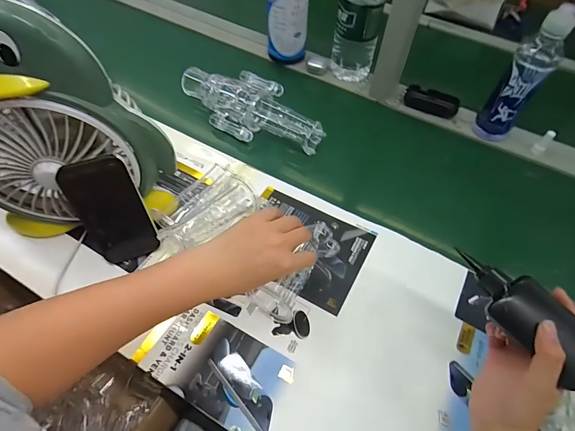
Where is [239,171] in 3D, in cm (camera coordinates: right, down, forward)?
(-8.2, -7.5, 59.3)

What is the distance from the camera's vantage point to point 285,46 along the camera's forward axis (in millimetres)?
737

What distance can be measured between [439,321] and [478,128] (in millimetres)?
424

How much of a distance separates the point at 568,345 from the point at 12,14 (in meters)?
0.58

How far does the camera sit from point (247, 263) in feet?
1.13

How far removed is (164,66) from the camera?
0.87 meters

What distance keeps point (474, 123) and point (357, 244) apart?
391mm

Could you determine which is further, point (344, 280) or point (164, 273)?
point (344, 280)

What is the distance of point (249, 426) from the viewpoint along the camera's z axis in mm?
380

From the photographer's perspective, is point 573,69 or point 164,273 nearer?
point 164,273

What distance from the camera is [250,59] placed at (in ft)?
2.70

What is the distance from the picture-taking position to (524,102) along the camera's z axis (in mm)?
583

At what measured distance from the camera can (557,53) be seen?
51.9cm

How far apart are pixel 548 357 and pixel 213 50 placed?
2.888 ft

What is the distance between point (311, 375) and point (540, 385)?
0.23 meters

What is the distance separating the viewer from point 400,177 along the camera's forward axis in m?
0.83

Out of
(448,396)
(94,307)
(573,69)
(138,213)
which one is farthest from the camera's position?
(573,69)

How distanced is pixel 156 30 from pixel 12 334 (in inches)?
30.11

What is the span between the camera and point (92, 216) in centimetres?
44.3

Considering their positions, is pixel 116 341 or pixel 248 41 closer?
pixel 116 341

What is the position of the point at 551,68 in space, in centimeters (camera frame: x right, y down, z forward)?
(44.0, -24.5, 54.6)

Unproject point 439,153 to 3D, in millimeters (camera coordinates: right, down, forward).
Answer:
(344, -139, 750)

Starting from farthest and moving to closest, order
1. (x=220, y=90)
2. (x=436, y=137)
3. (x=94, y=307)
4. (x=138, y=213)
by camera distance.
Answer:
(x=436, y=137) → (x=220, y=90) → (x=138, y=213) → (x=94, y=307)
